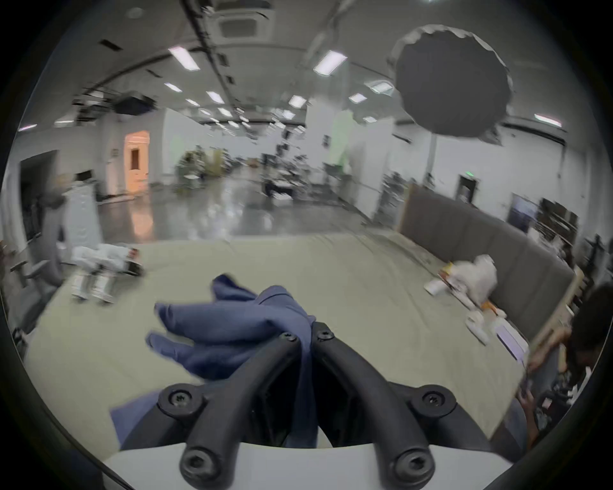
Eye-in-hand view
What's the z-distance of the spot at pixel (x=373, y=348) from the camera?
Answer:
roughly 39.3 centimetres
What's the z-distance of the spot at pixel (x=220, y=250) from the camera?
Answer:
roughly 77.0 centimetres
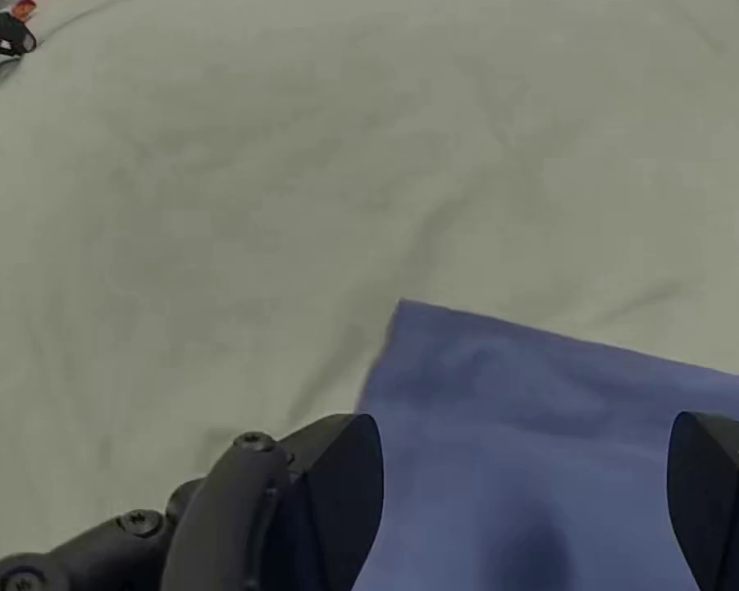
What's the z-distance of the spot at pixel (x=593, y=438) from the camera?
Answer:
roughly 14.5 centimetres
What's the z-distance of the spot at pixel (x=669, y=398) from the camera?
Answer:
roughly 14.6 centimetres
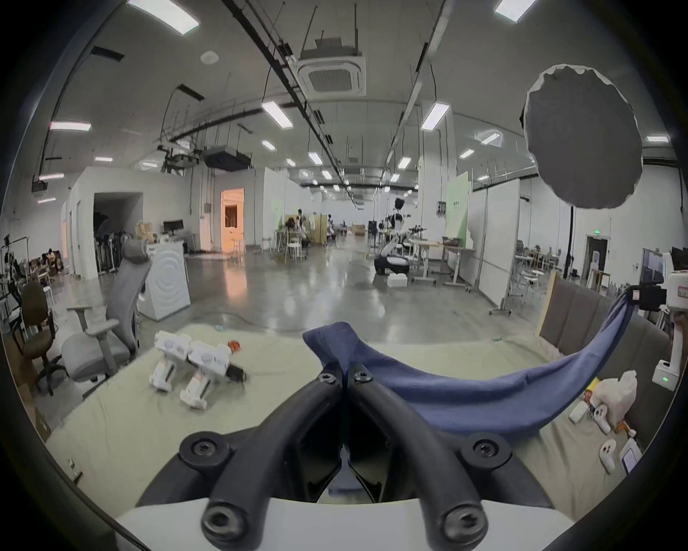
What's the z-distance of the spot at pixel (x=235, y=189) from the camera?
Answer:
roughly 579.8 centimetres
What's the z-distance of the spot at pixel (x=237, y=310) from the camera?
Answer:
roughly 219.6 centimetres
